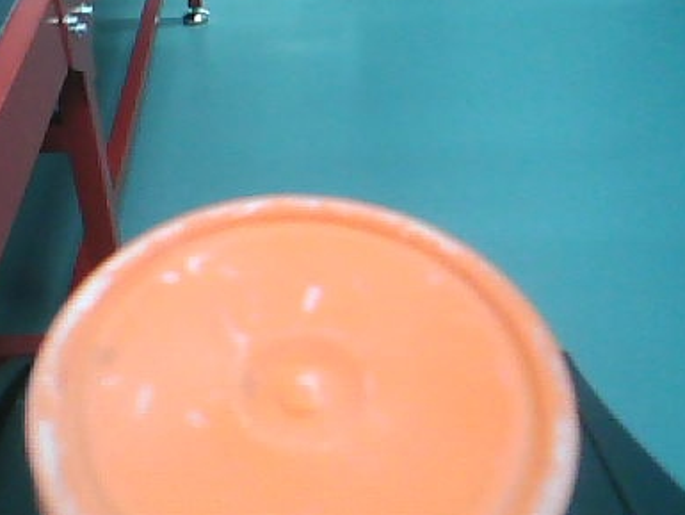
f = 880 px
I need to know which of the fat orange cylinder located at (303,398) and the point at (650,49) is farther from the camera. point at (650,49)
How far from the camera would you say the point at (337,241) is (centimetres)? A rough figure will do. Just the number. 10
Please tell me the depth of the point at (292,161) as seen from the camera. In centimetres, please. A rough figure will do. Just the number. 197
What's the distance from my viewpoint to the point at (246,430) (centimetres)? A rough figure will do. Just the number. 9
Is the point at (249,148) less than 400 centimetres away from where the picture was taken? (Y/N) Y.
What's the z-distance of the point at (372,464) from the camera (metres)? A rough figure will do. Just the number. 0.08
